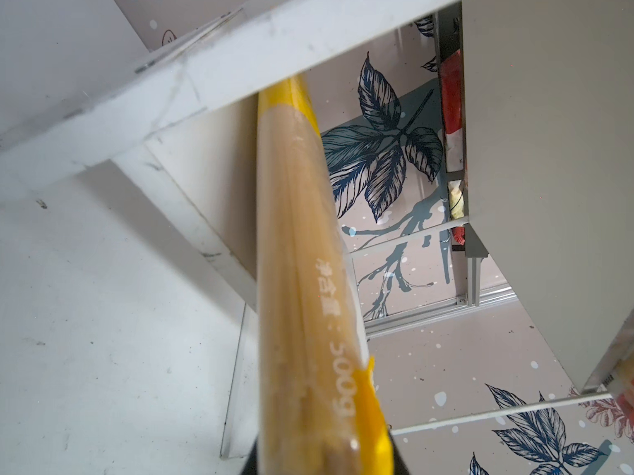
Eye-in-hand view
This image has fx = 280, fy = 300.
From the camera's viewpoint, the closer of the spot at pixel x=579, y=428 and the spot at pixel x=547, y=322 is the spot at pixel x=547, y=322.
The Euclidean distance from the spot at pixel x=424, y=102 to the spot at pixel x=216, y=192 measures 0.482 m.
Going straight from the spot at pixel x=579, y=428 to the spot at pixel x=547, y=322 covers 0.642 m.
